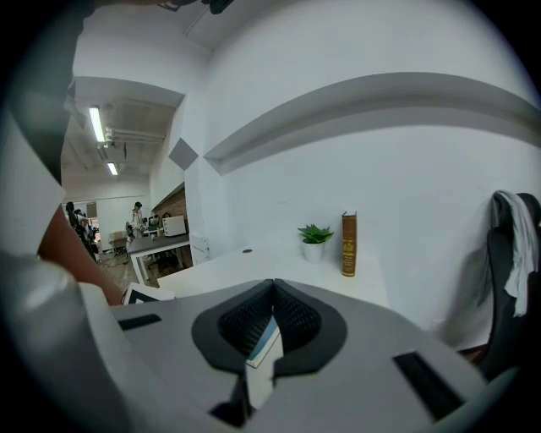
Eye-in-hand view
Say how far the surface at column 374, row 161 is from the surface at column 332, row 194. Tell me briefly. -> 0.223 meters or so.
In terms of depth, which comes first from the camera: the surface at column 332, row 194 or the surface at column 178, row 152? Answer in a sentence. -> It's the surface at column 332, row 194.
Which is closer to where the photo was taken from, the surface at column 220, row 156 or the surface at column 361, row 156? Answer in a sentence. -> That would be the surface at column 361, row 156.
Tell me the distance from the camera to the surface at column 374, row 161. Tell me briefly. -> Close to 0.415 meters.
